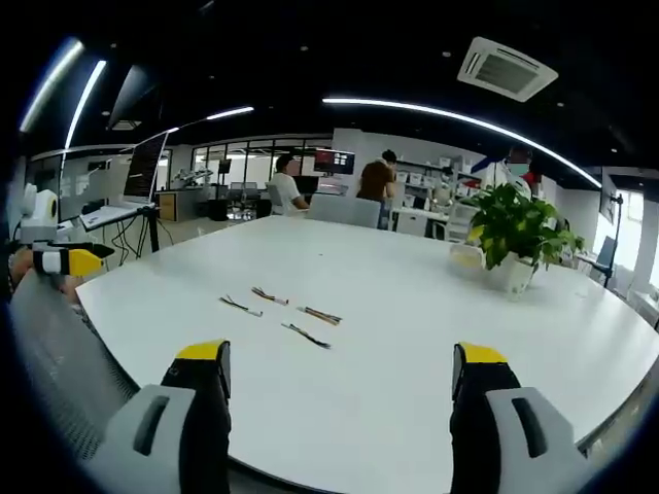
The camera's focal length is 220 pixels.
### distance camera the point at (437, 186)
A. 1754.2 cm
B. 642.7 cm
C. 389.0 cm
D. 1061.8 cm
C

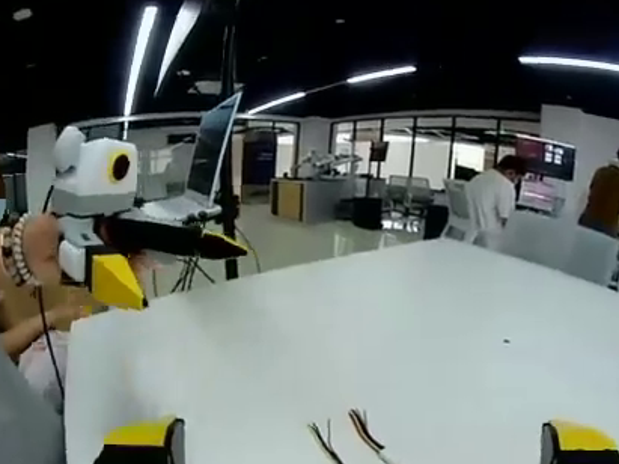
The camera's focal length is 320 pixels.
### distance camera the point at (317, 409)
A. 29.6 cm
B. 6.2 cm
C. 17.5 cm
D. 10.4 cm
A

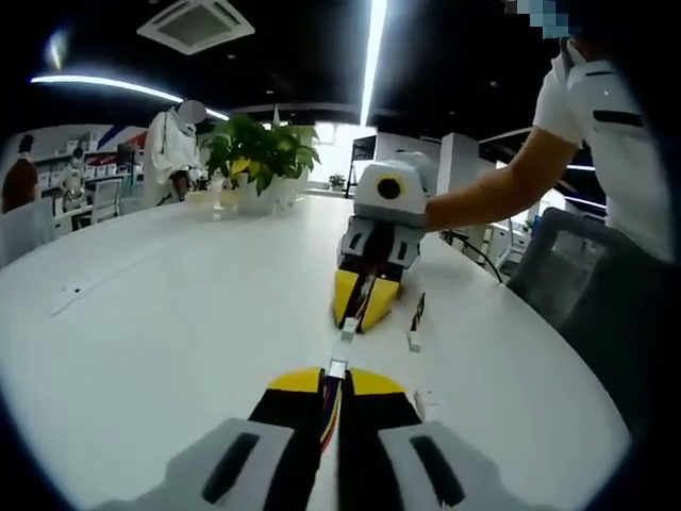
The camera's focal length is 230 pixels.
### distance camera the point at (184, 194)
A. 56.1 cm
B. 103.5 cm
B

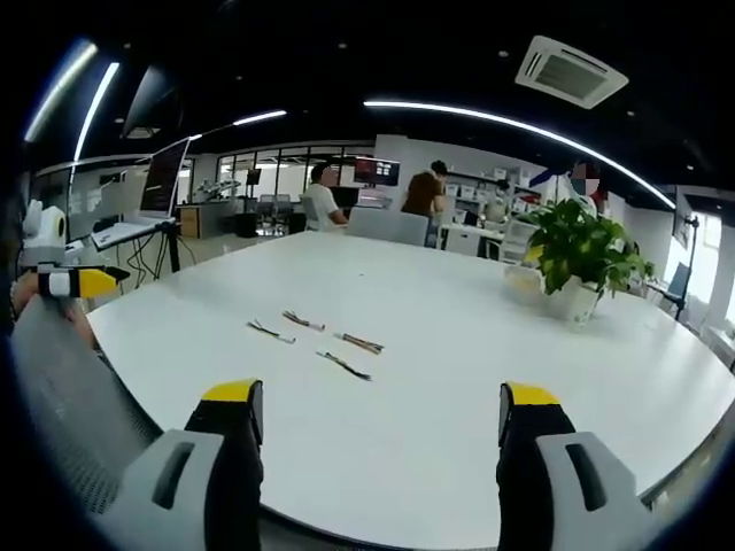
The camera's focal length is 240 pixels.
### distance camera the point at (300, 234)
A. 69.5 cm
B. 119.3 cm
B

